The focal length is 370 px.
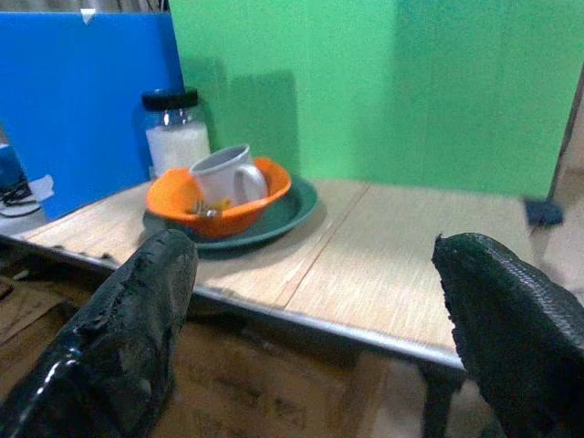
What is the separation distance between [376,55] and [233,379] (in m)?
0.53

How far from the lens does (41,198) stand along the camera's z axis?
1.807ft

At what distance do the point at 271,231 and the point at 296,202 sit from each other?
0.10m

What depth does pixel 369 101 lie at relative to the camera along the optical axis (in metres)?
0.56

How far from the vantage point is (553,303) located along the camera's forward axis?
2.61 inches

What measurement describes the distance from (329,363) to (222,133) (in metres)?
0.44

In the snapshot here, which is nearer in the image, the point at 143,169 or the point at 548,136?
the point at 548,136

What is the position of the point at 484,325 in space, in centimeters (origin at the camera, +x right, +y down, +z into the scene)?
(4.1, 2.3, 7.8)

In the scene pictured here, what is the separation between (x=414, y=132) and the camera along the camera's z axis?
1.796 feet

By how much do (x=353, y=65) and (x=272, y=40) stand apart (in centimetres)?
13.7

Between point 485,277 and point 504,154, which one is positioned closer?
point 485,277

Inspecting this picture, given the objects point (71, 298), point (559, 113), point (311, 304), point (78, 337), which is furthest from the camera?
point (71, 298)

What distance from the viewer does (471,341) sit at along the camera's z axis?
3.31 inches

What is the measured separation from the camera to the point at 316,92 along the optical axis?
1.928ft

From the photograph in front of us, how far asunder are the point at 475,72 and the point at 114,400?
544mm

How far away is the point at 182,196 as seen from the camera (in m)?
0.51

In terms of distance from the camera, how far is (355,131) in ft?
1.92

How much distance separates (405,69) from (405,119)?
69 millimetres

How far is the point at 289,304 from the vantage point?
35.7cm

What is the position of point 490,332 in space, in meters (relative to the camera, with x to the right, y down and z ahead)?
(0.041, 0.024, 0.076)

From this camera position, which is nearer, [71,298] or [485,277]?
[485,277]

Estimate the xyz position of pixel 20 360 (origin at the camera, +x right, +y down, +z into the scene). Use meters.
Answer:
(-0.433, 0.233, 0.602)

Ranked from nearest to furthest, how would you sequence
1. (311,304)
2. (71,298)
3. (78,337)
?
(78,337)
(311,304)
(71,298)
